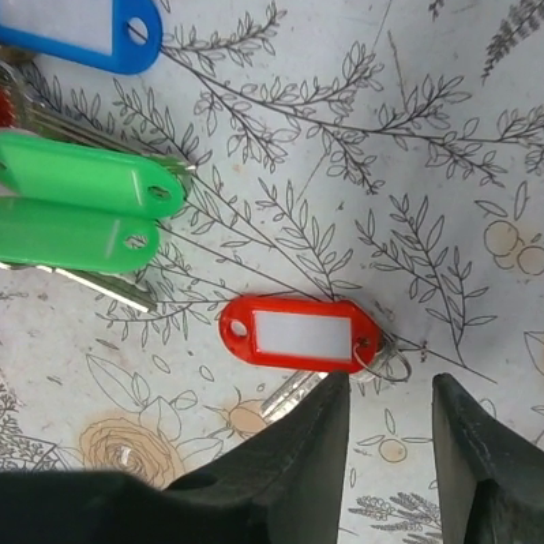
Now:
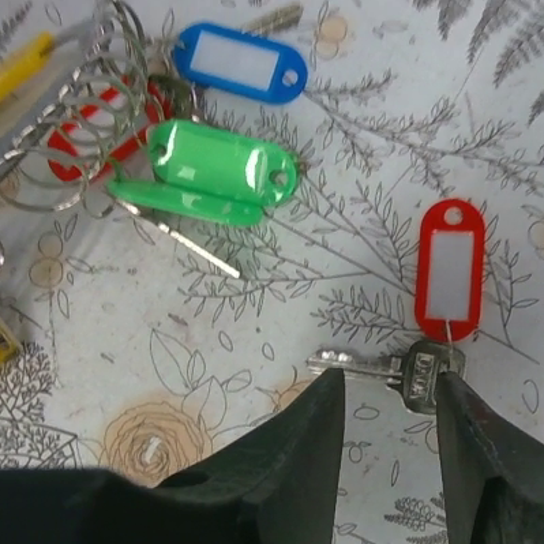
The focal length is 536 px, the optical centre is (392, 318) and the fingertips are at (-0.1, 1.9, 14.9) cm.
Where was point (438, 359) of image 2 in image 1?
[383, 378]
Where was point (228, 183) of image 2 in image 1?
[104, 198]
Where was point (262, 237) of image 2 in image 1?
[166, 255]
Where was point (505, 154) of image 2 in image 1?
[450, 128]
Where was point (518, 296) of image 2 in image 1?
[472, 313]
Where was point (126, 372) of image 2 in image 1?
[76, 393]
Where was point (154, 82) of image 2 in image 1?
out of view
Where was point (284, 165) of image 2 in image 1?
[161, 180]
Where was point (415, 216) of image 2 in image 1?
[338, 221]
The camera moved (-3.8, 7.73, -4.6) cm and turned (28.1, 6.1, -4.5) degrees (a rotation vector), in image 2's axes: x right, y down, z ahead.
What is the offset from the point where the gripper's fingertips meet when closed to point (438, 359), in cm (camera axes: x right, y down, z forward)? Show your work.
Same point in image 1: (383, 378)
Lens distortion: small
Without the rotation = (383, 378) rotated by (-28.1, -6.1, 4.5) degrees = (299, 684)
Shift in y = 684 - 359 = 325 px
Pixels from centre = 684 - 318 = 366 px
Depth = (focal length * move down - pixels from centre * move ahead) / shift = (536 * 7.73 - 366 * (-4.6)) / 325 = (4143.28 - (-1683.6)) / 325 = 5826.88 / 325 = 17.9 cm
Right of the camera = (x - centre x) * depth / focal length = (438 - 392) * 17.9 / 536 = 1.5 cm
Down from the camera = (y - centre y) * depth / focal length = (359 - 318) * 17.9 / 536 = 1.4 cm
From the fingertips = (right, down, depth) - fingertips = (1.5, 1.4, 17.9) - (-0.1, 1.9, 14.9) = (1.6, -0.5, 3.0) cm
Would the fingertips close on that exact spot? no
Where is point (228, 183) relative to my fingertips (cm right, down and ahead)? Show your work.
Same point in image 1: (104, 198)
Lens distortion: small
Without the rotation = (104, 198) rotated by (-28.1, -6.1, 4.5) degrees = (25, 441)
Shift in y = 441 - 183 = 258 px
Pixels from centre = 441 - 318 = 123 px
Depth = (focal length * move down - pixels from centre * move ahead) / shift = (536 * 7.73 - 123 * (-4.6)) / 258 = (4143.28 - (-565.8)) / 258 = 4709.08 / 258 = 18.3 cm
Right of the camera = (x - centre x) * depth / focal length = (228 - 392) * 18.3 / 536 = -5.6 cm
Down from the camera = (y - centre y) * depth / focal length = (183 - 318) * 18.3 / 536 = -4.6 cm
From the fingertips = (right, down, depth) - fingertips = (-5.6, -4.6, 18.3) - (-0.1, 1.9, 14.9) = (-5.5, -6.5, 3.4) cm
Would the fingertips close on that exact spot? no
